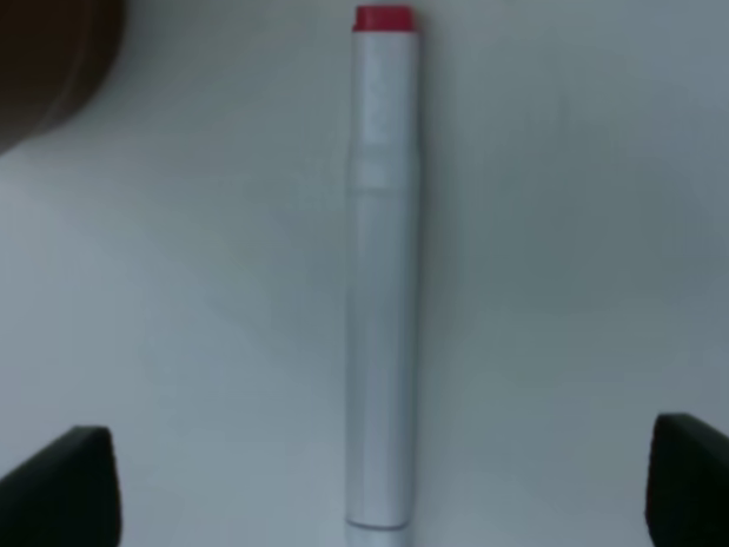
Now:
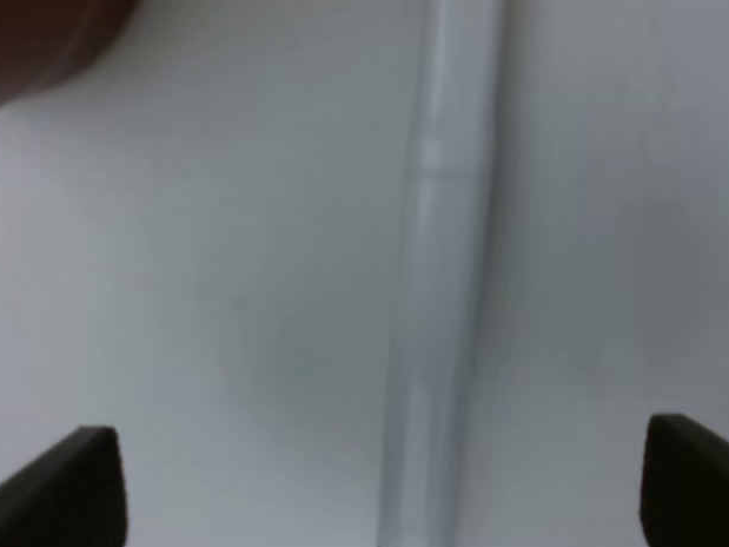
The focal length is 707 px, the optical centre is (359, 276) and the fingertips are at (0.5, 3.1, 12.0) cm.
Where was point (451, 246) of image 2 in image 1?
[386, 254]
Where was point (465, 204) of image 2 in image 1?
[396, 217]
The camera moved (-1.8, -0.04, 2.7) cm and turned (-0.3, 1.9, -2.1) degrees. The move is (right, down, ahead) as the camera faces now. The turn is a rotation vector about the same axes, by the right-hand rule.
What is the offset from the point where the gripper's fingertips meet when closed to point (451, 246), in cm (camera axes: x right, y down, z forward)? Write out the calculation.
In image 1: (386, 254)
Lens distortion: small
Without the rotation = (386, 254) rotated by (0.3, -1.9, 2.1) degrees = (363, 251)
Shift in x = 363 - 451 = -88 px
Pixels from centre = 363 - 359 = 4 px
Depth = (focal length * move right - pixels from centre * move ahead) / shift = (707 * (-1.8) - 4 * 2.7) / (-88) = (-1272.6 - 10.8) / (-88) = -1283.4 / (-88) = 14.6 cm
Right of the camera = (x - centre x) * depth / focal length = (451 - 359) * 14.6 / 707 = 1.9 cm
Down from the camera = (y - centre y) * depth / focal length = (246 - 276) * 14.6 / 707 = -0.6 cm
Offset = (right, down, depth) - fingertips = (1.9, -0.6, 14.6) - (0.5, 3.1, 12.0) = (1.4, -3.7, 2.6) cm
If I closed now, would that point be between the fingertips? no
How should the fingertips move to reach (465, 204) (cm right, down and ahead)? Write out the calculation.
In image 1: (396, 217)
Lens distortion: small
Without the rotation = (396, 217) rotated by (0.3, -1.9, 2.1) degrees = (375, 214)
Shift in x = 375 - 465 = -90 px
Pixels from centre = 375 - 359 = 16 px
Depth = (focal length * move right - pixels from centre * move ahead) / shift = (707 * (-1.8) - 16 * 2.7) / (-90) = (-1272.6 - 43.2) / (-90) = -1315.8 / (-90) = 14.6 cm
Right of the camera = (x - centre x) * depth / focal length = (465 - 359) * 14.6 / 707 = 2.2 cm
Down from the camera = (y - centre y) * depth / focal length = (204 - 276) * 14.6 / 707 = -1.5 cm
Offset = (right, down, depth) - fingertips = (2.2, -1.5, 14.6) - (0.5, 3.1, 12.0) = (1.7, -4.6, 2.6) cm
If I closed now, would that point be between the fingertips? no
